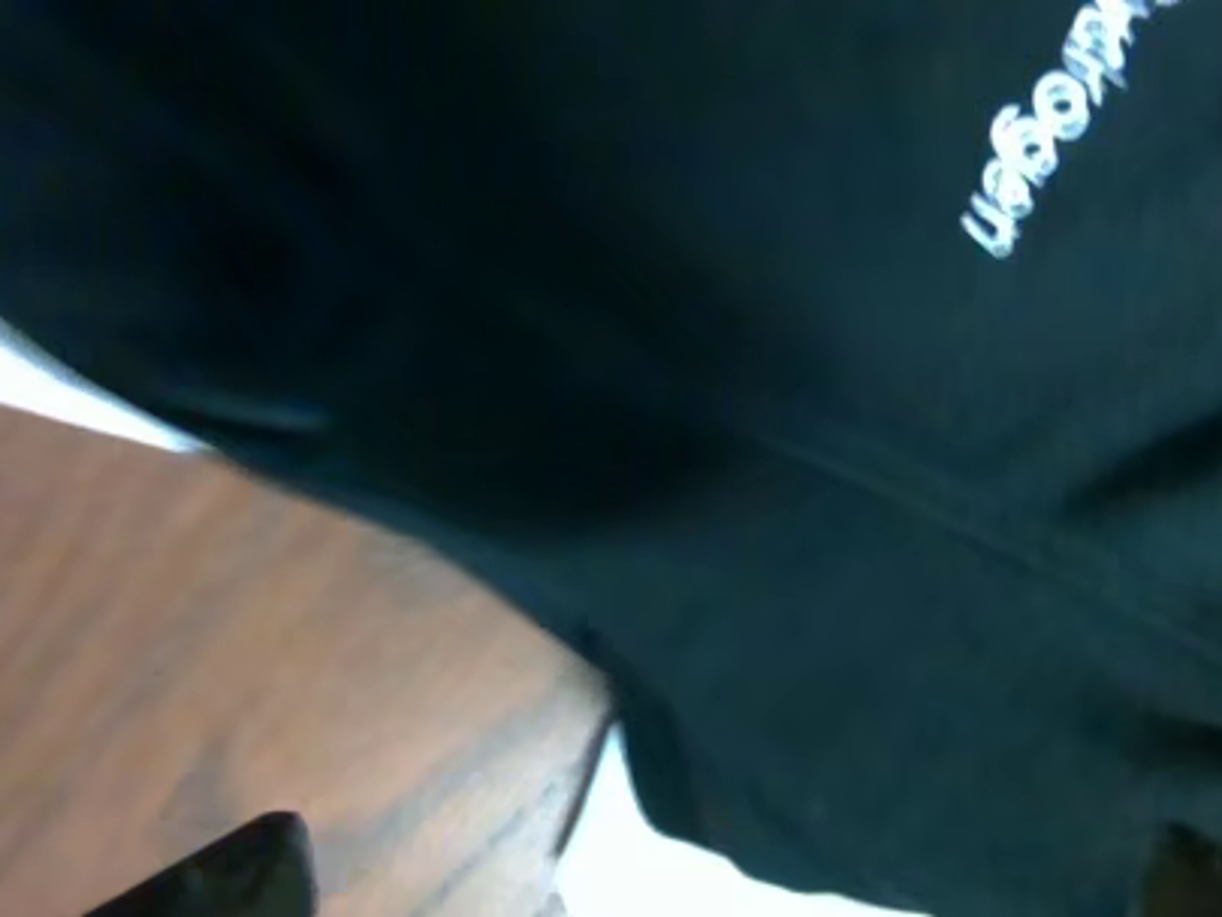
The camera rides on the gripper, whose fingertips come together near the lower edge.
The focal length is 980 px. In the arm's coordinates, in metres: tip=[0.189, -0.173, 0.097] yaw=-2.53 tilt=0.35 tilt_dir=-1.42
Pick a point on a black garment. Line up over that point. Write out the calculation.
Black garment: pixel (1006, 538)
Spot straight below the gripper: (649, 669)
Gap right in the image ≈ 0.065 m
Gap up in the image ≈ 0.024 m
Image right, in the arm's axes = (cos(yaw), sin(yaw)) = (cos(-2.53), sin(-2.53)) = (-0.819, -0.574)
Image up, in the arm's axes = (-sin(yaw), cos(yaw)) = (0.574, -0.819)
Move = gap right × image right + gap up × image up = 0.065 × (-0.819, -0.574) + 0.024 × (0.574, -0.819) = (-0.039, -0.057) m
New position = tip + move = (0.189, -0.173) + (-0.039, -0.057) = (0.150, -0.230) m
Length of the move = √((-0.039)² + (-0.057)²) = 0.069 m
Already lined up (within 0.02 m)? 0.069 ≥ 0.02, so no
